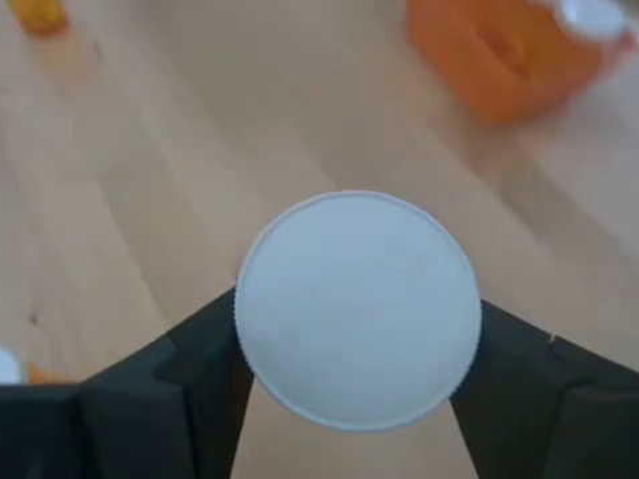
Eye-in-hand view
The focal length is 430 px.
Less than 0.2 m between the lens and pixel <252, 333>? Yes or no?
Yes
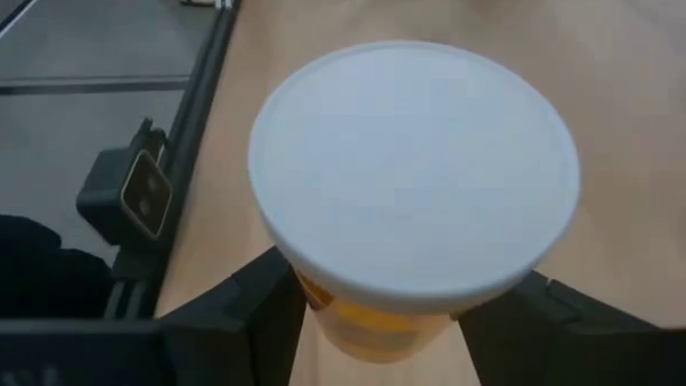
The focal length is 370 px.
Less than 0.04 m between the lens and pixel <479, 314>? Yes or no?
No
